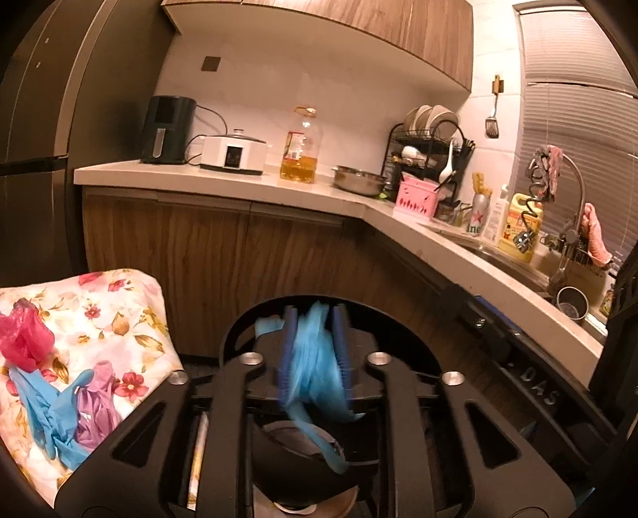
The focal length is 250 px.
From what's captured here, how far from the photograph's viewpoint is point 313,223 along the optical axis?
0.74 metres

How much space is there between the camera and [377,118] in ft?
3.87

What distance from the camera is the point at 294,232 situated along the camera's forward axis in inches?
29.05

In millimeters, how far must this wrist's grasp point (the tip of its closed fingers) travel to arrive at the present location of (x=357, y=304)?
194

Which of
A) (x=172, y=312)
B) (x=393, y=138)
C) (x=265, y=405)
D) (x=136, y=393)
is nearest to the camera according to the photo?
(x=265, y=405)

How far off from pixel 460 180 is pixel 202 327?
129.4 centimetres

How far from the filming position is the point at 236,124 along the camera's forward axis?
102.7cm

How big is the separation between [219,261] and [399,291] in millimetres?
526

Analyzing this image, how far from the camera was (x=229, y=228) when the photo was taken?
68.3cm

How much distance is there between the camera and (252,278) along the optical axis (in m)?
0.76

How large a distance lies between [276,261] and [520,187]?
3.381 ft

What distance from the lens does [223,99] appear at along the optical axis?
961 mm

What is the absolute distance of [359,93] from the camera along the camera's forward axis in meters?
1.10

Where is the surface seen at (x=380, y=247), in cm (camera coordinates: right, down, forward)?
(18.0, -1.8, 66.2)

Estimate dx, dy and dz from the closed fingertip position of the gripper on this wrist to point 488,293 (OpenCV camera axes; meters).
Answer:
(0.255, 0.024, 0.161)

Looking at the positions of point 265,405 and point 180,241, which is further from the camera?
point 180,241

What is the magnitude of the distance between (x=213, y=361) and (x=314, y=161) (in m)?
0.95

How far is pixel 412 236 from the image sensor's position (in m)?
0.49

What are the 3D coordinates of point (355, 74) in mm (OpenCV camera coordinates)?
(217, -979, 1052)

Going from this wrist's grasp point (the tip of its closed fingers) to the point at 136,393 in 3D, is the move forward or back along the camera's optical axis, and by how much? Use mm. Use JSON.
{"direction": "forward", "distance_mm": 39}

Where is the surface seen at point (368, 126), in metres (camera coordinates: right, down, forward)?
(0.288, -0.703, 1.191)

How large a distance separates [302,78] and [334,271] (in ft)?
3.24

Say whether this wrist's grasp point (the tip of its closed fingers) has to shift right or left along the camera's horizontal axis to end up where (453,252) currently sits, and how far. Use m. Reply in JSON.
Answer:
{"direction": "right", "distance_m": 0.238}

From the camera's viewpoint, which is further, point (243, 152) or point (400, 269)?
point (243, 152)

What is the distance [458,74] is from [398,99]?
417mm

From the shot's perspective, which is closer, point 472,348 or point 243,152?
point 472,348

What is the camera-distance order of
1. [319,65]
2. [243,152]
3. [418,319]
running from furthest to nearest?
[319,65] > [243,152] > [418,319]
